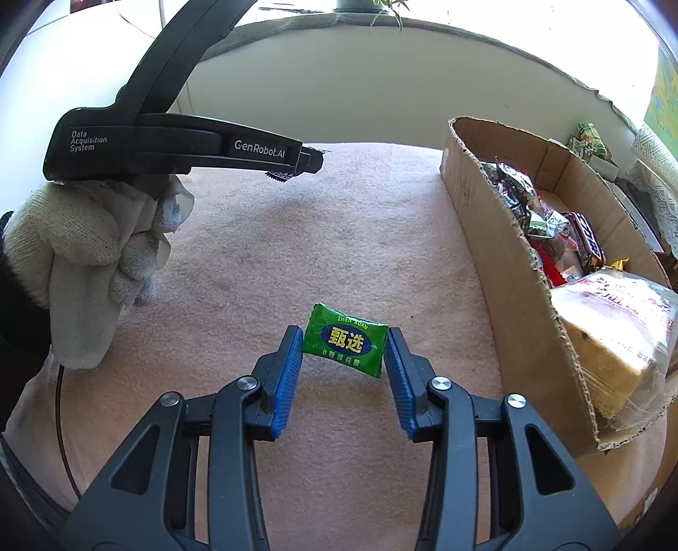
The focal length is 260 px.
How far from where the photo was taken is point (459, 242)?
179mm

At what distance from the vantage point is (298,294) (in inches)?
6.17

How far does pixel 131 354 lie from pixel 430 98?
28.43 inches

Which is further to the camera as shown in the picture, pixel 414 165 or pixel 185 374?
pixel 414 165

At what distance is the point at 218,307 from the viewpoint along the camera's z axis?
0.492 feet

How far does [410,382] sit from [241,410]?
52 millimetres

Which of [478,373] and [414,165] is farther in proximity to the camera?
[414,165]

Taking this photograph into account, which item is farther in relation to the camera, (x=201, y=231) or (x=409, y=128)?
(x=409, y=128)

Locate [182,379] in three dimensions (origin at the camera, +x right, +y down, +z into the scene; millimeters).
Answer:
(-90, 64, 119)

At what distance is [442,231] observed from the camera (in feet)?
0.610

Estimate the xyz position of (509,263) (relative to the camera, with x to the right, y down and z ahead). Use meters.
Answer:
(0.082, -0.002, 0.107)

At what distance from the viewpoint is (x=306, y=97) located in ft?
1.782

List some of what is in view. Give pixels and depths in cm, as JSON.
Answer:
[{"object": "green candy packet", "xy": [345, 339], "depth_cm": 11.2}]

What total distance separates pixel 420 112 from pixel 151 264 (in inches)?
26.26

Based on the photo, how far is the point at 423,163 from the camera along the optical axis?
0.247 m

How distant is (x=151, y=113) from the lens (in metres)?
0.062

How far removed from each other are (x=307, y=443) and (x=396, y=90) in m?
0.678

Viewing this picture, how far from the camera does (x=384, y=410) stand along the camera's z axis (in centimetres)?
11.1
